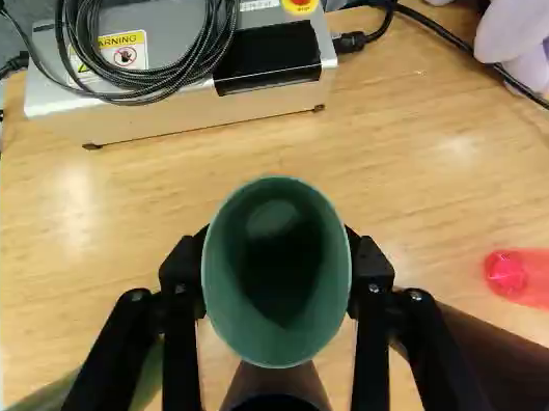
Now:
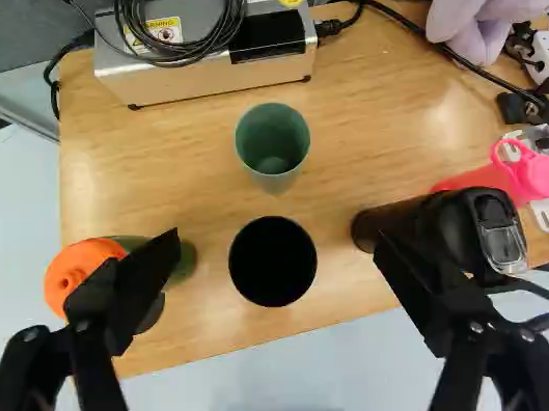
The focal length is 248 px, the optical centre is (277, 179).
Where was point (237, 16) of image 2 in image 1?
[224, 30]
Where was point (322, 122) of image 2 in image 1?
[340, 167]
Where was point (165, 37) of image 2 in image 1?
[124, 61]
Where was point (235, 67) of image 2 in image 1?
[223, 99]
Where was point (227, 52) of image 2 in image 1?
[211, 81]
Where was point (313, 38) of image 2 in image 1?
[332, 62]
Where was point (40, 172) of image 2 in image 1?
hidden
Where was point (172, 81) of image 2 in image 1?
[138, 118]
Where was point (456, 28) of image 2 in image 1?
[521, 47]
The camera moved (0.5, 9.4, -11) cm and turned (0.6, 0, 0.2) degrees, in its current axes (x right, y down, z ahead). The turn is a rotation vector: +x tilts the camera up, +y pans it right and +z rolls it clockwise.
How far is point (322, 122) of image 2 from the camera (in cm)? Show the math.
In image 1: (340, 167)
Lens distortion: small
Corrected for the turn = (340, 167) rotated by (-0.6, 0, -0.2) degrees = (340, 169)
Parallax in y = 169 - 122 = 47 px
Pixels from centre = 169 - 179 = -10 px
Depth = (focal length * move down - pixels from centre * move ahead) / parallax = (248 * 9.4 - (-10) * (-11)) / 47 = (2331.2 - 110) / 47 = 2221.2 / 47 = 47.3 cm
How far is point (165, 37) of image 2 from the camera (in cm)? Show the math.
In image 1: (124, 61)
Lens distortion: small
Corrected for the turn = (124, 61) rotated by (-0.6, 0, -0.2) degrees = (124, 65)
Parallax in x = 124 - 165 = -41 px
Pixels from centre = 124 - 277 = -153 px
Depth = (focal length * move right - pixels from centre * move ahead) / parallax = (248 * 0.5 - (-153) * (-11)) / (-41) = (124 - 1683) / (-41) = -1559 / (-41) = 38.0 cm
